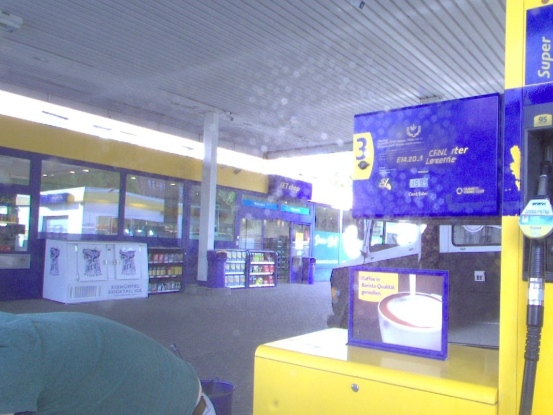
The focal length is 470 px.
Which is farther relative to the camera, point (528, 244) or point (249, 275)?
point (249, 275)

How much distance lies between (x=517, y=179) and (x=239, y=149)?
1587 cm

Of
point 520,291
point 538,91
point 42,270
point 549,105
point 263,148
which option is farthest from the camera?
point 263,148

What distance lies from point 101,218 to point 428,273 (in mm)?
13480

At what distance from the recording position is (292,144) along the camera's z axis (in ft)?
53.5

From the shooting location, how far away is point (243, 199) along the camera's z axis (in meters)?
15.0

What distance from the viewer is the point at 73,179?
14.8 m

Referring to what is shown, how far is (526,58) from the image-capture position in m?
1.12

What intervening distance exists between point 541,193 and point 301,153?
1589 centimetres

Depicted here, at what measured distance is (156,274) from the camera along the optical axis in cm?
1199

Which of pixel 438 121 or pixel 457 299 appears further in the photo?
pixel 457 299

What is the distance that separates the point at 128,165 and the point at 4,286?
11.8 feet

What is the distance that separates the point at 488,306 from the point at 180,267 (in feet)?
29.4

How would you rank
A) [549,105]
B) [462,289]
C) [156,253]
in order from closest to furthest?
[549,105] → [462,289] → [156,253]

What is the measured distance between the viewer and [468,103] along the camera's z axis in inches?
48.1

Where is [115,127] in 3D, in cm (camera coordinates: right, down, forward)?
(-1649, -790, 5307)

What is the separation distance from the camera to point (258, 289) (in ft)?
45.6

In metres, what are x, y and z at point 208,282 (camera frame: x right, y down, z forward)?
(-1.73, 1.89, 12.66)

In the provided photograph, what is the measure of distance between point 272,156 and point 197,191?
11.1 feet

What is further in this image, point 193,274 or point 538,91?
point 193,274

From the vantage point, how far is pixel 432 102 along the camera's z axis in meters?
1.32

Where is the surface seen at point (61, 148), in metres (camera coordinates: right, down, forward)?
(-4.47, -1.16, 10.88)

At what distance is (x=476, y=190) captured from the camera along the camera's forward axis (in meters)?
1.17
